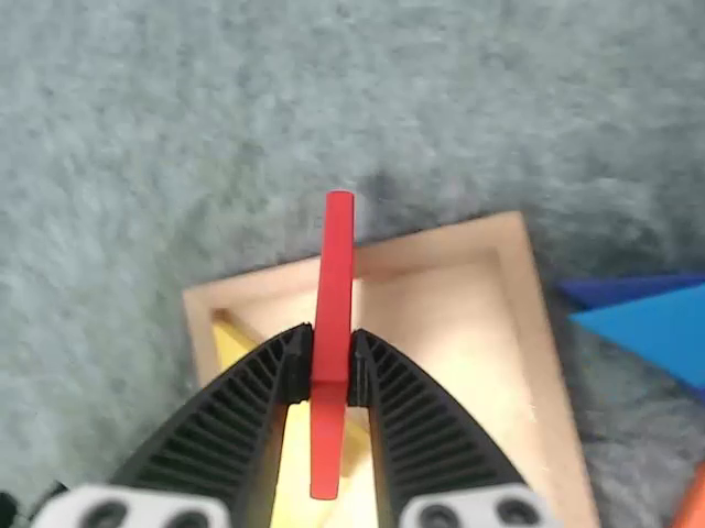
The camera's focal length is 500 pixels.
**Compared to point (444, 112), how much farther from the lens is point (60, 41)?**
About 5.5 cm

**Tell me which of point (296, 70) and point (75, 471) sits nearer to the lens.**
Point (296, 70)

**Using depth, how far is point (444, 112) from point (671, 393)?**
About 10.9 cm

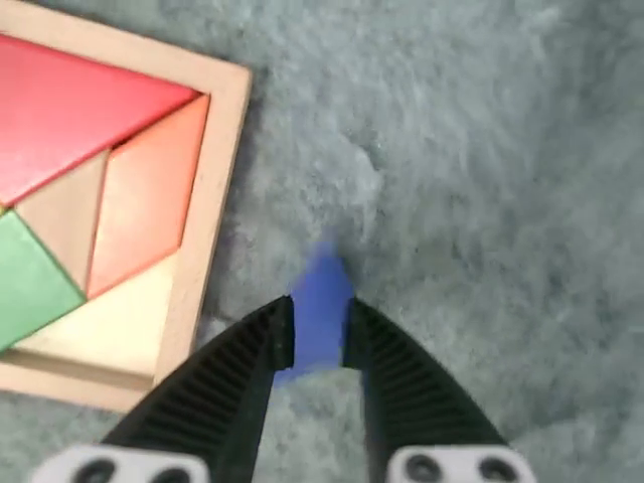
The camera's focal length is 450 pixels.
**Compared to point (258, 367), how much farther from the lens is point (501, 21)?**
About 4.3 cm

**Tell me which of point (515, 418) and point (37, 108) sits nearer to the lens.**
Point (37, 108)

**Using depth, how far is point (515, 418) from point (258, 367)?**
About 12.3 cm

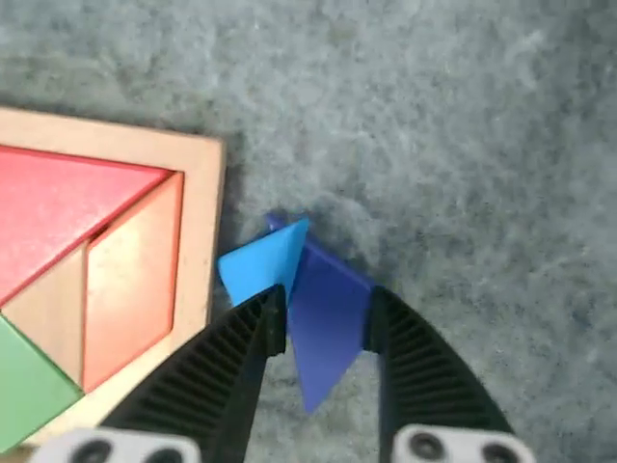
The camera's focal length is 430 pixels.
**Compared to point (303, 43), how much farther from the lens is point (313, 410)?**
About 2.1 cm

**Tell me which of point (567, 427) and point (258, 158) sits nearer to the lens.**
Point (258, 158)

**Using depth, how far is point (258, 158) from point (567, 427)?**
About 14.1 cm

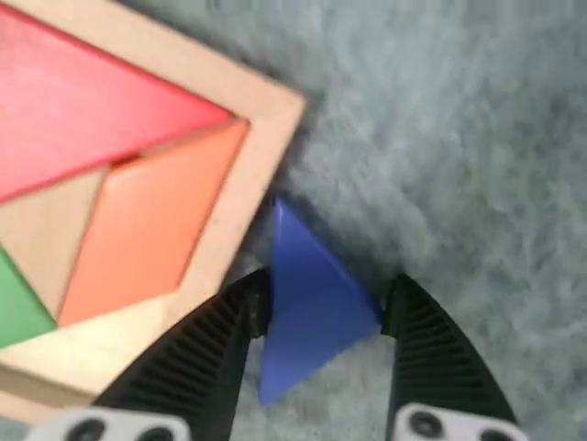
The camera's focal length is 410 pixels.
**Using depth, how far is point (542, 135) from point (371, 412)?**
About 9.9 cm

